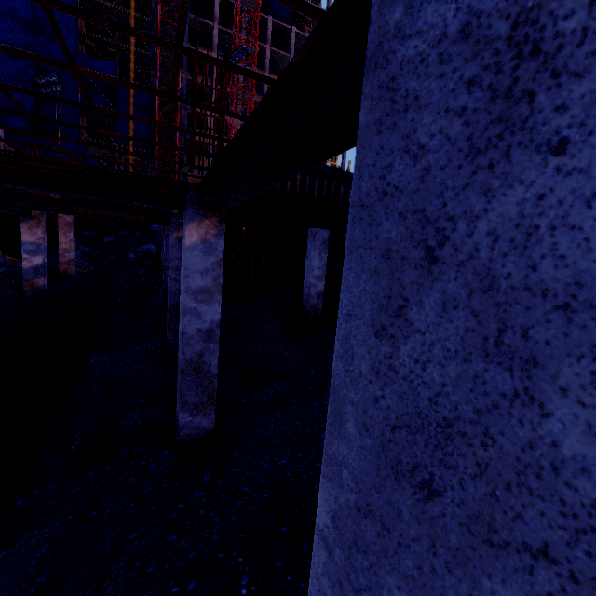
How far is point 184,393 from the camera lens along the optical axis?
5.04 metres

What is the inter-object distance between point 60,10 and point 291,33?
62122 mm

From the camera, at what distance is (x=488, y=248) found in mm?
436

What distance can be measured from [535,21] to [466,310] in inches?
15.3

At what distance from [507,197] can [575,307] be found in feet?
0.55

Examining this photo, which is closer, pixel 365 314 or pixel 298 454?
pixel 365 314

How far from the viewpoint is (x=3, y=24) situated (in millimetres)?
32719

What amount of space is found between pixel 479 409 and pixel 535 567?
19 centimetres

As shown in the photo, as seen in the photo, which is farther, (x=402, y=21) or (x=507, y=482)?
(x=402, y=21)

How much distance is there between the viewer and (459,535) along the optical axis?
1.54 feet

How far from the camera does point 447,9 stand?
51cm

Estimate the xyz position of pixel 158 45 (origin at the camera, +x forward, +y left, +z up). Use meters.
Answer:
(1.19, 0.56, 1.01)

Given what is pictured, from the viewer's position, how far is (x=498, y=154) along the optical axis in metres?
0.43

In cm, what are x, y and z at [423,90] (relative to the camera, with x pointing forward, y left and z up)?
(55, -23, 38)

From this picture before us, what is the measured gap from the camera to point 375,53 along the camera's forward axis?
67cm

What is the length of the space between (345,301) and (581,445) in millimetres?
489

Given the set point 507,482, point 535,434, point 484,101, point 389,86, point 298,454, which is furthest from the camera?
point 298,454

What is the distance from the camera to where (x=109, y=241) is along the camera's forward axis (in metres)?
31.2

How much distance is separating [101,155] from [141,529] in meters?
52.8

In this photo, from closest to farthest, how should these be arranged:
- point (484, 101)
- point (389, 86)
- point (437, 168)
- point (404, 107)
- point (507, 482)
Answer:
1. point (507, 482)
2. point (484, 101)
3. point (437, 168)
4. point (404, 107)
5. point (389, 86)

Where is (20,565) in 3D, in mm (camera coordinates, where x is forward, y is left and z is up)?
(3447, 3205, -3097)

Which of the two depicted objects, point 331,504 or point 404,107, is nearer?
point 404,107

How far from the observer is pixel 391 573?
23.5 inches
